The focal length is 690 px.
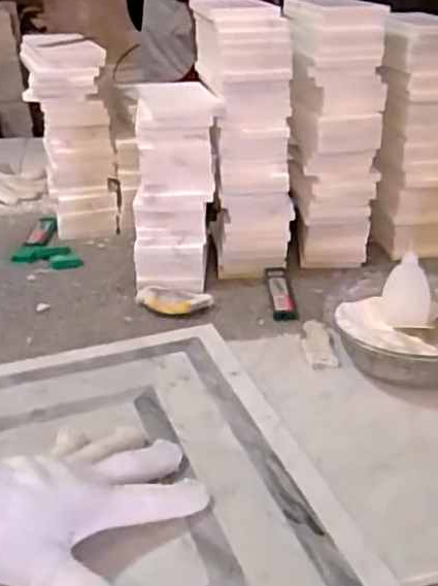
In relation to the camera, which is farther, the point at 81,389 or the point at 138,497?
the point at 81,389

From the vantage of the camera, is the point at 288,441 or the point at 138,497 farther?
the point at 288,441

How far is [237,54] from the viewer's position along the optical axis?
2.338 feet

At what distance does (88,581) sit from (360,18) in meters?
0.61

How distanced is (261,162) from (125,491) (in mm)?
447

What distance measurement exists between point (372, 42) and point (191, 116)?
0.699 ft

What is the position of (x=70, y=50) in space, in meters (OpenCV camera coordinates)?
(-0.180, -0.298, 0.869)

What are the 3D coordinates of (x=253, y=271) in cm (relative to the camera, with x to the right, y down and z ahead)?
(4.2, -2.6, 82.7)

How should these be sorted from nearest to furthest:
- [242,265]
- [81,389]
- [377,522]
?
[377,522] < [81,389] < [242,265]

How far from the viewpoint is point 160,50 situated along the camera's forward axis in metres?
1.57

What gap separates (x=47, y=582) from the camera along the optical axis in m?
0.38

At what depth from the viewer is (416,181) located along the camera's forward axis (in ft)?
2.70

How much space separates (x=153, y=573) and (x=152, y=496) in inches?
1.77

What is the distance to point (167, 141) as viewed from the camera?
73.2 cm

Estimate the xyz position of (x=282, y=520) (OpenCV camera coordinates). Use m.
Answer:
(0.042, 0.146, 0.443)

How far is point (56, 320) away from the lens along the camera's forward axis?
75.2 cm

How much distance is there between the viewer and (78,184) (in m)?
0.93

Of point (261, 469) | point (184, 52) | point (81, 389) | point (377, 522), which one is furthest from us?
point (184, 52)

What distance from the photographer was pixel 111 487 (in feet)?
1.42

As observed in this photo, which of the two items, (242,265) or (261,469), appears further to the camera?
(242,265)

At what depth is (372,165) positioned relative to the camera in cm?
79.7

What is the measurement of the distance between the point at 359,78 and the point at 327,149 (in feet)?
0.28

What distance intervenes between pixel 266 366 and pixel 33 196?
61.3 cm
